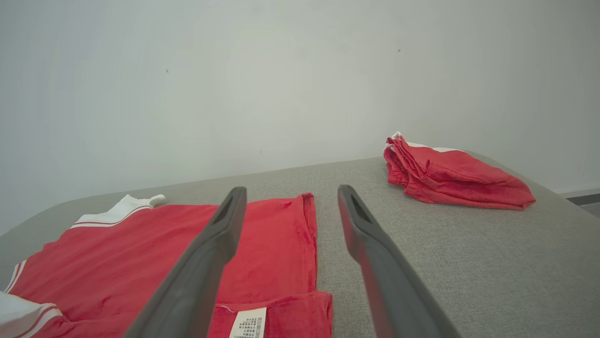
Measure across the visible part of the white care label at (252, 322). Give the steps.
Real size ≈ 2.5 cm
Opposite edges: (234, 322), (265, 322)
Size in the image = 265 - 234 = 31 px
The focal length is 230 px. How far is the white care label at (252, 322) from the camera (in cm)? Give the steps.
Distance from the camera = focal length · real size / size in the image = 230 · 2.5 / 31 = 18.5 cm
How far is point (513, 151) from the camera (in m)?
0.628
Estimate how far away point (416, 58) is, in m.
0.549
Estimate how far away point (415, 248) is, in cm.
25.2
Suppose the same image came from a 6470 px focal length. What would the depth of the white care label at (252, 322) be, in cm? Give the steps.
Distance from the camera = focal length · real size / size in the image = 6470 · 2.5 / 31 = 521.8 cm
